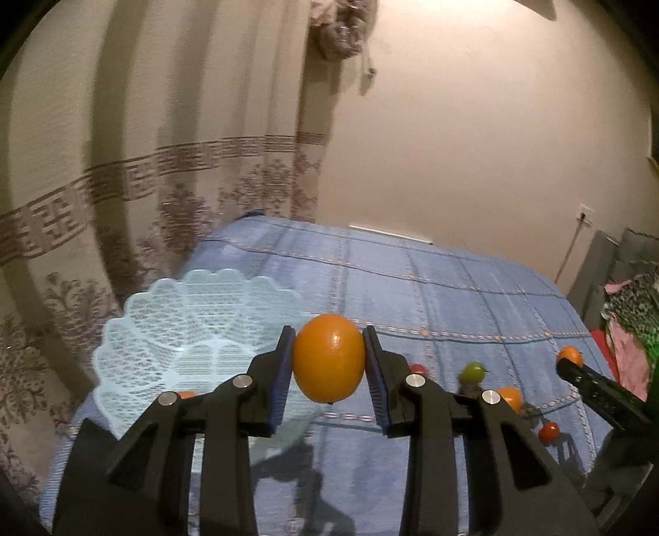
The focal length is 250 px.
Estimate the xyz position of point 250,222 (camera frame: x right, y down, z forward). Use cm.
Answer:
(-16.2, -10.1, 51.1)

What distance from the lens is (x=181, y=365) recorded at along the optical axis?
217 millimetres

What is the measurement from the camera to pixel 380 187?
1.08 metres

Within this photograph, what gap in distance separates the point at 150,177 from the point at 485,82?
4.216 feet

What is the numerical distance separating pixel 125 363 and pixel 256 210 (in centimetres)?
47.3

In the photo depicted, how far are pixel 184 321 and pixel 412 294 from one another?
1.044 ft

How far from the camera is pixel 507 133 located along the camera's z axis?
0.82m

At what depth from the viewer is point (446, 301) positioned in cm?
37.2

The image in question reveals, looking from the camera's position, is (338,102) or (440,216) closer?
(338,102)

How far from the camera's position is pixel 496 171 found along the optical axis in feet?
3.02

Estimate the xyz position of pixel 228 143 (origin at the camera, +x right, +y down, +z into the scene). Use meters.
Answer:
(-0.222, -0.285, 0.489)

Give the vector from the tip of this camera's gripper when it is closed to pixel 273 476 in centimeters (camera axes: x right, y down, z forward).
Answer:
(-4.2, 12.7, 1.7)

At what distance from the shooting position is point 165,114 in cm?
27.9

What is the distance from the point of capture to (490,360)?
0.28m

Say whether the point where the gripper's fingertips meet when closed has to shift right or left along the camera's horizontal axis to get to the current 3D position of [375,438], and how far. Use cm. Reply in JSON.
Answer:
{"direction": "right", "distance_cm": 4.4}

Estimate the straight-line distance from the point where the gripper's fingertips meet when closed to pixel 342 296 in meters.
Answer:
0.22

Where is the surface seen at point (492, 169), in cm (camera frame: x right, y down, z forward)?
(76.5, -46.8, 92.2)

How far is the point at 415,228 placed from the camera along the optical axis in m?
1.14

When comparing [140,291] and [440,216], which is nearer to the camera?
[140,291]

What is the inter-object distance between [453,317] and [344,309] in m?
0.17

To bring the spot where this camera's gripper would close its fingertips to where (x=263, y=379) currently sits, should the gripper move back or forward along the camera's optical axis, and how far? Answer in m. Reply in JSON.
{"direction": "back", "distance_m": 0.051}

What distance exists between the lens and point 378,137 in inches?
38.37

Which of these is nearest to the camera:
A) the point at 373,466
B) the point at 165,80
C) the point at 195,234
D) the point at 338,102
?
the point at 373,466

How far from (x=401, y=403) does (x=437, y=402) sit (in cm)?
1.2

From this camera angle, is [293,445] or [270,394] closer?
[270,394]

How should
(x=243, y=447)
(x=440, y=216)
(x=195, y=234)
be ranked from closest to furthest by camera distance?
(x=243, y=447) < (x=195, y=234) < (x=440, y=216)
